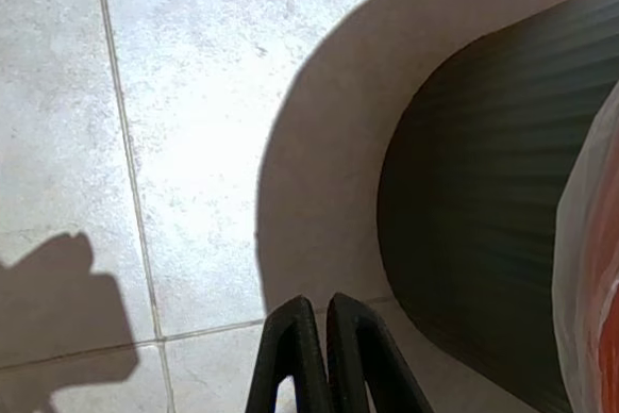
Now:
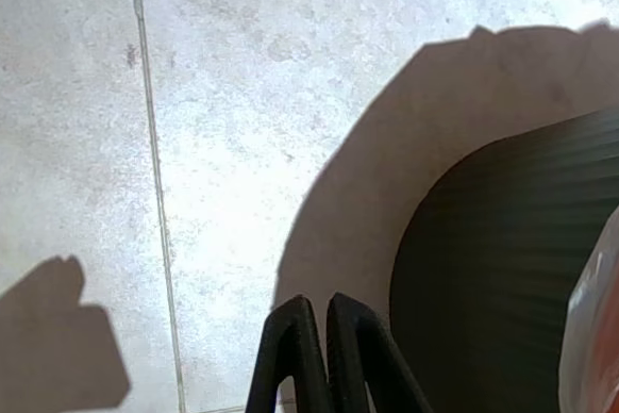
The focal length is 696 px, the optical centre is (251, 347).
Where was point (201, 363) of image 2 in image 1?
[175, 281]
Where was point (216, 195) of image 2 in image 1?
[182, 95]
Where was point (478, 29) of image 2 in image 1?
out of view
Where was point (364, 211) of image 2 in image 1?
[346, 109]
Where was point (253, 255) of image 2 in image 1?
[226, 162]
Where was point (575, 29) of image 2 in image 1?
out of view
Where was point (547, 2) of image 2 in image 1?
out of view
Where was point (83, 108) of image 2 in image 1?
out of view
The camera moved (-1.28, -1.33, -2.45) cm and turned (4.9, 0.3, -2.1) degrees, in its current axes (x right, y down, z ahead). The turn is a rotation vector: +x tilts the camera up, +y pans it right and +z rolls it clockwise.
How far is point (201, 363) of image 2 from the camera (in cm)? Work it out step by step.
In image 1: (175, 281)
Lens distortion: small
Corrected for the turn = (175, 281) rotated by (-4.9, -0.3, 2.1) degrees = (173, 338)
Parallax in x = 173 − 201 = -28 px
Pixels from centre = 173 − 251 = -78 px
Depth = (focal length × move right − pixels from centre × move ahead) / parallax = (696 × (-1.28) − (-78) × (-2.45)) / (-28) = (-890.88 − 191.1) / (-28) = -1081.98 / (-28) = 38.6 cm
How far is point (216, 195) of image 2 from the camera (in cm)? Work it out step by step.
In image 1: (182, 95)
Lens distortion: small
Corrected for the turn = (182, 95) rotated by (-4.9, -0.3, 2.1) degrees = (188, 158)
Parallax in y = 158 − 195 = -37 px
Pixels from centre = 158 − 347 = -189 px
Depth = (focal length × move down − pixels from centre × move ahead) / parallax = (696 × (-1.33) − (-189) × (-2.45)) / (-37) = (-925.68 − 463.05) / (-37) = -1388.73 / (-37) = 37.5 cm
